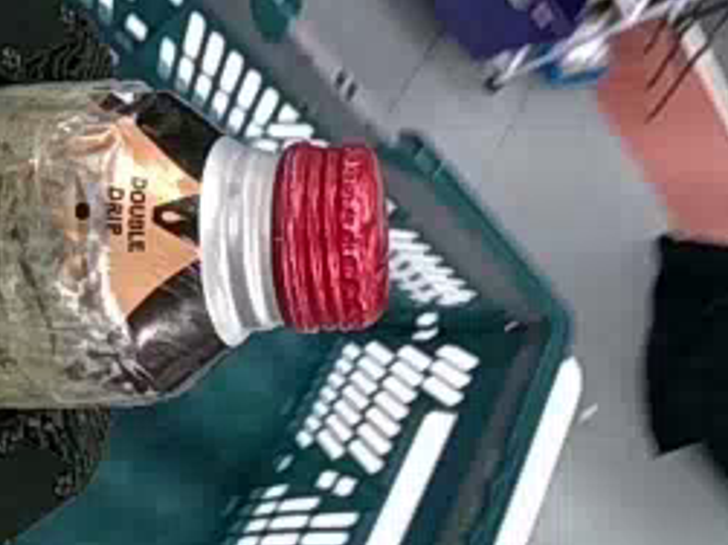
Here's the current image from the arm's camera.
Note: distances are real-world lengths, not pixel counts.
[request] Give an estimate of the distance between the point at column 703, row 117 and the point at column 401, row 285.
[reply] 278.9cm.
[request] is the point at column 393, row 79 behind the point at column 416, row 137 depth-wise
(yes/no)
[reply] Yes.
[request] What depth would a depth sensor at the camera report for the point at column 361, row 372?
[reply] 52.5cm.
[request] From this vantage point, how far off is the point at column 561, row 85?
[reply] 230.9cm.
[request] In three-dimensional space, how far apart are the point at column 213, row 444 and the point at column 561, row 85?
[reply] 215.3cm.
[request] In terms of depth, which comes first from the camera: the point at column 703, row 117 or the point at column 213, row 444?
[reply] The point at column 213, row 444.
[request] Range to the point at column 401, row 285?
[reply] 46.7cm.
